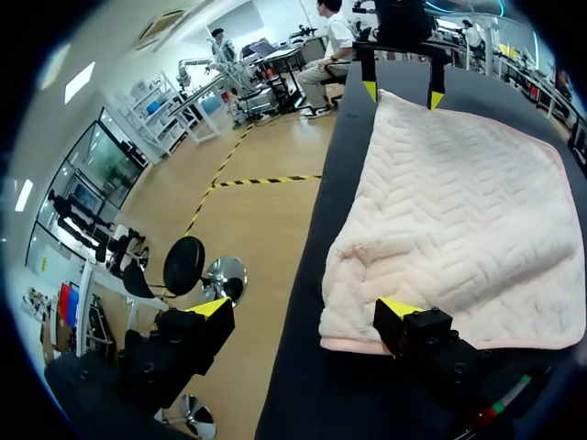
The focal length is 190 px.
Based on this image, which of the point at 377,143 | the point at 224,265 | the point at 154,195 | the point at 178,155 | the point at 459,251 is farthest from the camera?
the point at 178,155

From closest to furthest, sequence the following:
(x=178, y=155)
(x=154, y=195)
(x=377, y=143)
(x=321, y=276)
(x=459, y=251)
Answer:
1. (x=459, y=251)
2. (x=321, y=276)
3. (x=377, y=143)
4. (x=154, y=195)
5. (x=178, y=155)

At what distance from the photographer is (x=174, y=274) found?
82.5cm

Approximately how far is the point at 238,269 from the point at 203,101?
13.290 ft

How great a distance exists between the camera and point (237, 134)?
2.200 meters

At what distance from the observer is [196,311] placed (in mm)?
80

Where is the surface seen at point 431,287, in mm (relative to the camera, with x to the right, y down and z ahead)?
(88, 40, 107)

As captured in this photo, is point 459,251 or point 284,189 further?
point 284,189

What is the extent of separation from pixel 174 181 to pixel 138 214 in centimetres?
101.0

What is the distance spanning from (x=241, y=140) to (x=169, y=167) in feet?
5.593

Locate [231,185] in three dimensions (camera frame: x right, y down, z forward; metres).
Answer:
(-0.631, -0.385, 1.635)

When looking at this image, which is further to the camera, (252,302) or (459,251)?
(252,302)

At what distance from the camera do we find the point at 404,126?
0.217 m

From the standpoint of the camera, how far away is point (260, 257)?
45.97 inches

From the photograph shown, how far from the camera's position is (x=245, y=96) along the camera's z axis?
2033mm

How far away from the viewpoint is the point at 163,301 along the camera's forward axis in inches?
49.86

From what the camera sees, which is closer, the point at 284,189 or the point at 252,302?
the point at 252,302

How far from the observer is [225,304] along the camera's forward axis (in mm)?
95

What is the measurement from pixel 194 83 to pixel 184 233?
9.073 ft

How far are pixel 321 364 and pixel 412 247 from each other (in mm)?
117

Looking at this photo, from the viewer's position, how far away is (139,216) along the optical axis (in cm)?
227.1

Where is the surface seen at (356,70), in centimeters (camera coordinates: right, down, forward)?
(16.4, -47.8, 42.3)

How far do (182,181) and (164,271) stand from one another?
1.711m
